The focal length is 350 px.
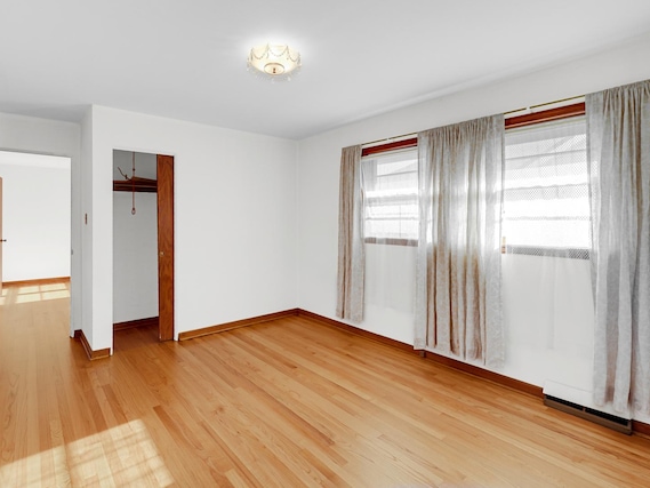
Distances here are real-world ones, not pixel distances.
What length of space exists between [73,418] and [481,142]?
3.76 meters

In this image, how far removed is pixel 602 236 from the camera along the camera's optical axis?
7.96 ft

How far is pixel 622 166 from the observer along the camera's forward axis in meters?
2.36

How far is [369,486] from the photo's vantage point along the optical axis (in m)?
1.83

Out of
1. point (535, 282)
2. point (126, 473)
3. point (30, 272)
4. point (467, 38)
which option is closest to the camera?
point (126, 473)

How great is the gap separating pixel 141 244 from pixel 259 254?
160 centimetres

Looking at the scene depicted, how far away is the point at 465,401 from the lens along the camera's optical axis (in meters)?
2.75

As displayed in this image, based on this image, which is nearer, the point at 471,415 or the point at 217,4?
the point at 217,4

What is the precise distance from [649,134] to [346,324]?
3.30m

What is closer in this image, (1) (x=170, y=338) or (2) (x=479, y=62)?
(2) (x=479, y=62)

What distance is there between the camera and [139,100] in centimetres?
327

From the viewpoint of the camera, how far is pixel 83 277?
3837 mm

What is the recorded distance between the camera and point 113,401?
2594mm

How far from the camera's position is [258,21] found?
6.71 feet

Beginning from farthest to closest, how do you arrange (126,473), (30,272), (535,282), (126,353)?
(30,272)
(126,353)
(535,282)
(126,473)

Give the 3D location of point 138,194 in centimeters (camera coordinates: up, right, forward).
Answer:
(66, -251, 461)

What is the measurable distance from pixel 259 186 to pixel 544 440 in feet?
12.9

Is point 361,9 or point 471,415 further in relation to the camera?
point 471,415

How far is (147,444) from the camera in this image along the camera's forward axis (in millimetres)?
2102

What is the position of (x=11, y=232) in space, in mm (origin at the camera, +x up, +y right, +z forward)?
(245, -6695, 7209)

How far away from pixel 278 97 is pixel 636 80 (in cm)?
267

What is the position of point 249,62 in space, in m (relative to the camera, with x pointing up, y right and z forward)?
(1.27, -0.53, 2.44)

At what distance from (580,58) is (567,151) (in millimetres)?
649
